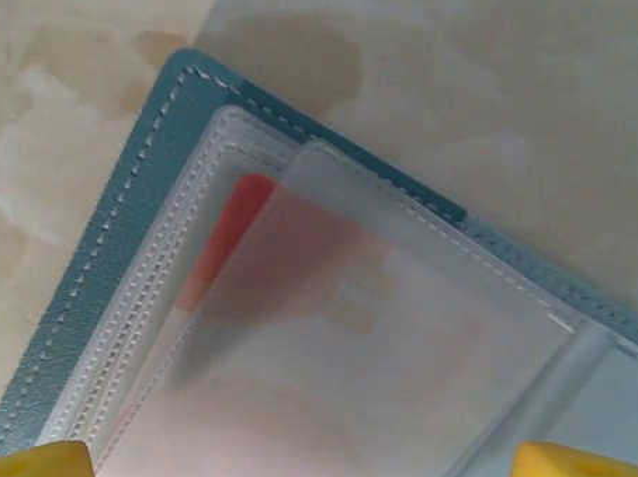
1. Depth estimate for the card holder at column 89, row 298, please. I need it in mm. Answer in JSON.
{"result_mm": 102}
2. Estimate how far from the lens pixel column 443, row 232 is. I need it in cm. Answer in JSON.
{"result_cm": 9.7}
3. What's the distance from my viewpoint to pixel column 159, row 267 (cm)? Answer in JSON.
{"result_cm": 9.8}
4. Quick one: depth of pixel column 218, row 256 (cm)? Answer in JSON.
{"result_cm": 9.5}
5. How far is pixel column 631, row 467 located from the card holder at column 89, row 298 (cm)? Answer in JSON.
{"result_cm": 9.4}
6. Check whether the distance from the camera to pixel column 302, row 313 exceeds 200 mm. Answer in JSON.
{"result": false}
